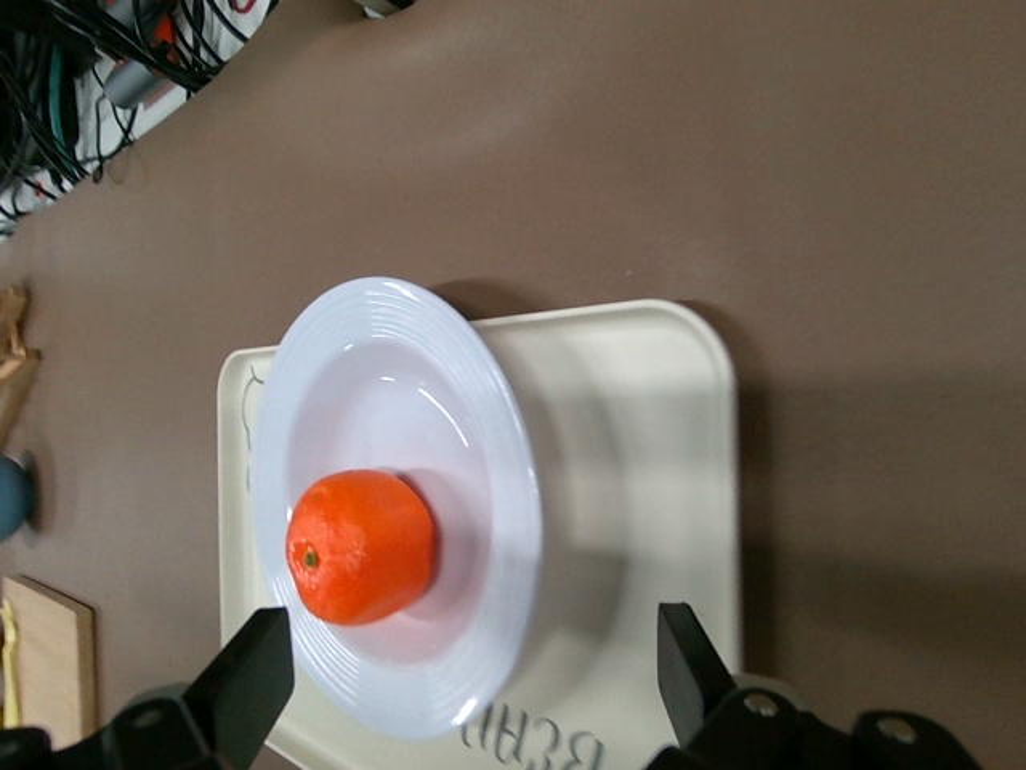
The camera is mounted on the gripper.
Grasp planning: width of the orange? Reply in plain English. I'd put it at 0.069 m.
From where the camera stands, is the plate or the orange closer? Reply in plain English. Should be the orange.
